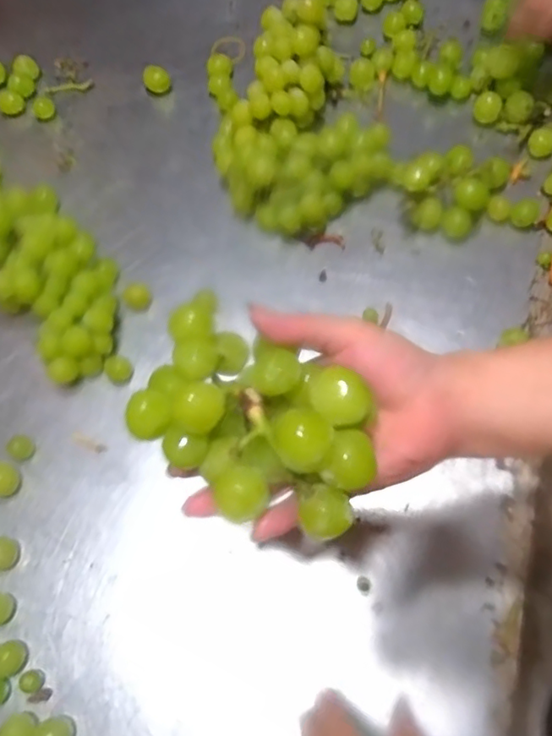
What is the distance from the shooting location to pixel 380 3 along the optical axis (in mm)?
647

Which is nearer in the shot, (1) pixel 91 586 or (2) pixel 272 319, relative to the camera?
(2) pixel 272 319

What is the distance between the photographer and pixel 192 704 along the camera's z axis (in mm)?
426

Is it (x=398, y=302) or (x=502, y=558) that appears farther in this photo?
(x=398, y=302)

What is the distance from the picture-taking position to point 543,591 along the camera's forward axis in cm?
39.2

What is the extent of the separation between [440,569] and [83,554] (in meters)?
0.281

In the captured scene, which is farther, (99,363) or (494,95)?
(494,95)

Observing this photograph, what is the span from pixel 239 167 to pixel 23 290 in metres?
0.249

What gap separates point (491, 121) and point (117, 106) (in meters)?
0.399

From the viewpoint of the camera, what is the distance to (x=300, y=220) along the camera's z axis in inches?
22.34

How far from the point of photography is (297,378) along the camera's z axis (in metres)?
0.281

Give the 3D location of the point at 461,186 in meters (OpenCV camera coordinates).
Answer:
(0.167, -0.163, 0.528)

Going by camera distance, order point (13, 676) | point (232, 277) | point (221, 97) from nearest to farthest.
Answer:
point (13, 676)
point (232, 277)
point (221, 97)

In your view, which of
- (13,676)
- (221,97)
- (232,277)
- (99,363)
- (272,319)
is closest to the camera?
(272,319)

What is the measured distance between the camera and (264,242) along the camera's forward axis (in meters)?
0.580

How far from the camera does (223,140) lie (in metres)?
0.609

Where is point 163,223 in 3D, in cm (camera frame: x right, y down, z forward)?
(-11.8, -15.1, 60.9)

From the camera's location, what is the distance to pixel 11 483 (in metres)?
0.478

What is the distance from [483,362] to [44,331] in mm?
364

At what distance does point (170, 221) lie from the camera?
0.608 meters

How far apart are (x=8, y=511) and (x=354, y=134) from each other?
466 mm

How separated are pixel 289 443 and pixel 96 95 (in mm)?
549

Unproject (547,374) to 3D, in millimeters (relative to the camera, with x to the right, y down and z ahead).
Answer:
(137, 3, 298)
